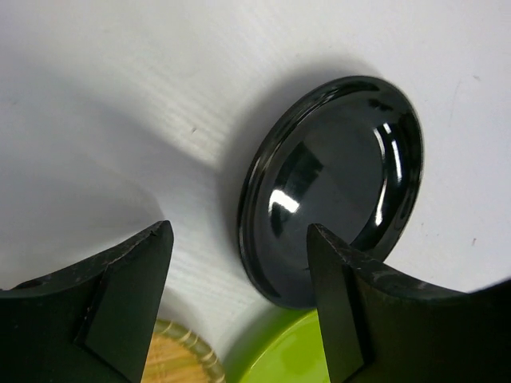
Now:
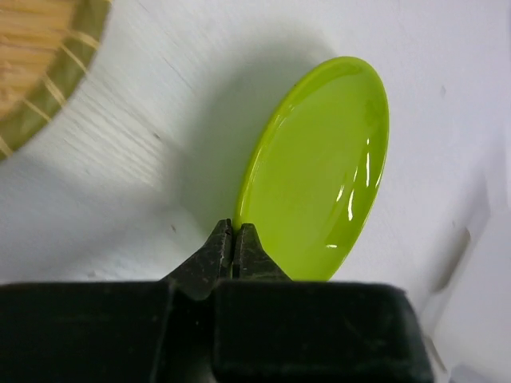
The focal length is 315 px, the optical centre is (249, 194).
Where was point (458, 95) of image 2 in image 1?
[494, 227]
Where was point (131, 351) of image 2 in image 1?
on the gripper
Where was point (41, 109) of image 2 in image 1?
out of view
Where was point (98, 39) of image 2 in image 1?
out of view
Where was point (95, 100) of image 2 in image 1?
out of view
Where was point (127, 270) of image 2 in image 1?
out of view
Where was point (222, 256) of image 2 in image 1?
on the gripper
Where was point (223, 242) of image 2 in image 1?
on the gripper
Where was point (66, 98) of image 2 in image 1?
out of view
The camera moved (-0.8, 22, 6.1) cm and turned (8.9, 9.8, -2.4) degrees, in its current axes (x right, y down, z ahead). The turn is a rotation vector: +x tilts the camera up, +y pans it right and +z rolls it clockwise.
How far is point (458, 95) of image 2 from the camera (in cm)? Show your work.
In image 1: (494, 227)
Lens distortion: small
With the camera's turn undone = (494, 227) rotated by (-8.9, -9.8, 2.4) degrees = (420, 280)
Disparity in y = 280 − 95 = 185 px
Pixels from centre = 280 − 194 = 86 px
Depth = (focal length × move down − pixels from centre × move ahead) / disparity = (315 × 22 − 86 × 6.1) / 185 = (6930 − 524.6) / 185 = 6405.4 / 185 = 34.6 cm
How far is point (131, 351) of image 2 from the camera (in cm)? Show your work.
In image 1: it moves with the camera, so can't triangulate
Estimated depth ≈ 3.1 cm
